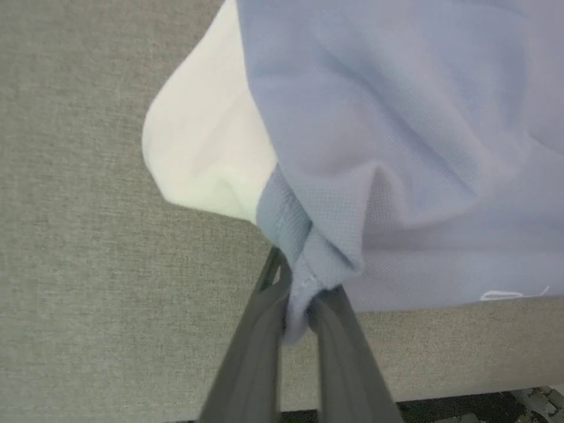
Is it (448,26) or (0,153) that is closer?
(0,153)

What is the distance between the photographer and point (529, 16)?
15.0cm

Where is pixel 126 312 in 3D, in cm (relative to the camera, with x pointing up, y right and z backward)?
(-4.2, -6.5, -12.7)

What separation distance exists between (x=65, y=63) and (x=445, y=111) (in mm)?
166

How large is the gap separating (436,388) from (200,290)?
0.14 meters

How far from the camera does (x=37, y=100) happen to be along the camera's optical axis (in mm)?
121

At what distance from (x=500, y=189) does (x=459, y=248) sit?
0.124 ft

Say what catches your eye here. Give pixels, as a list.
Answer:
- white collar (199,147)

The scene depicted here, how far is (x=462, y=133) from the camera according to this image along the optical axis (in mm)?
127

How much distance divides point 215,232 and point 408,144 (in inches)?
3.89

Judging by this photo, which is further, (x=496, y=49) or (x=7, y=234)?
(x=496, y=49)

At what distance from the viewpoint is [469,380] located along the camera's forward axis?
153 mm

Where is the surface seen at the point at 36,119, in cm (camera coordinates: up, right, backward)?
(3.7, -10.0, -12.0)

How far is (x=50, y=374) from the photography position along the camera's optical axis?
125 mm

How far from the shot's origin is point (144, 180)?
12.4cm

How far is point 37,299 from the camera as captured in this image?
12.2cm

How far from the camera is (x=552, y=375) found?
161 mm
